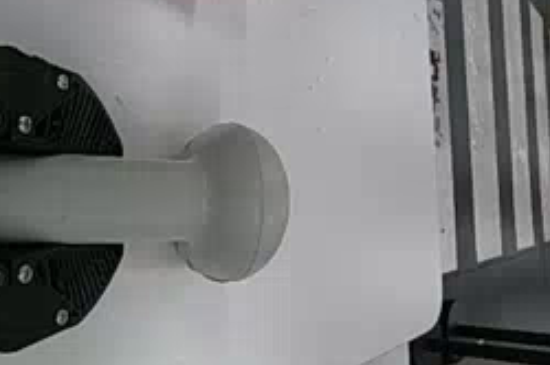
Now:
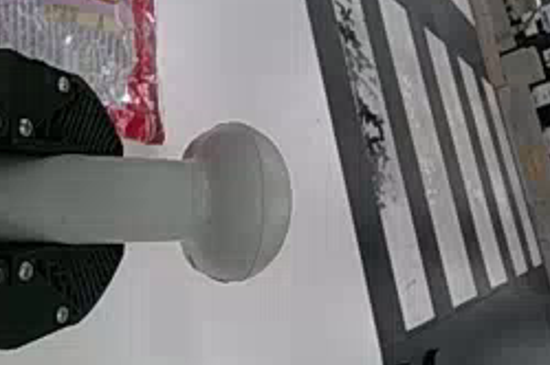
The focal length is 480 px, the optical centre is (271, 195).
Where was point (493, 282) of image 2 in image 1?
[520, 245]
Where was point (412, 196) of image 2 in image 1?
[456, 144]
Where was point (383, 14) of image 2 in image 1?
out of view
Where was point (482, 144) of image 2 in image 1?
[537, 101]
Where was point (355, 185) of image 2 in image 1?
hidden
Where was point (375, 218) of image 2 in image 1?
hidden
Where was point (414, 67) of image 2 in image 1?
[482, 6]
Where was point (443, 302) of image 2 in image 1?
[468, 255]
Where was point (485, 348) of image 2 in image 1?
[499, 307]
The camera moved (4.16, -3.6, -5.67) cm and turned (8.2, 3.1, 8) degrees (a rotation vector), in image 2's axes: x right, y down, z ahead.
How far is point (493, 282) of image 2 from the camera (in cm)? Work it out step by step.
Match in image 1: (520, 245)
Lens distortion: small
With the camera's turn undone = (520, 245) rotated by (-8.2, -3.1, -8) degrees = (502, 280)
Shift in x = 502 - 493 = 9 px, too small to triangulate
Estimated depth ≈ 375.8 cm
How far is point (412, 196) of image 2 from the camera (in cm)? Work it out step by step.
Match in image 1: (456, 144)
Lens distortion: small
With the camera's turn undone = (456, 144) rotated by (-8.2, -3.1, -8) degrees = (422, 190)
Shift in x = 422 - 412 = 10 px
Pixels from centre = 422 - 271 = 151 px
Depth = (focal length * move right - pixels from centre * move ahead) / shift = (480 * 4.16 - 151 * (-5.67)) / 10 = (1996.8 - (-856.17)) / 10 = 2852.97 / 10 = 285.3 cm
